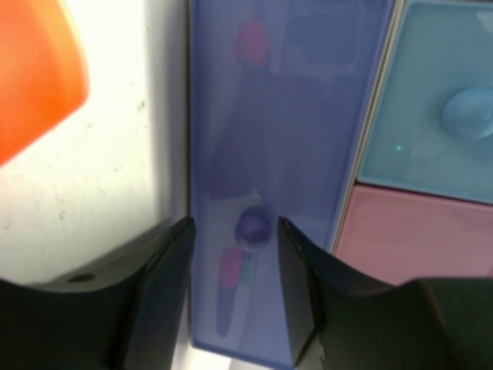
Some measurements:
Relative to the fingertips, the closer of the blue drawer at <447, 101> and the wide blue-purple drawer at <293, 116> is the wide blue-purple drawer.
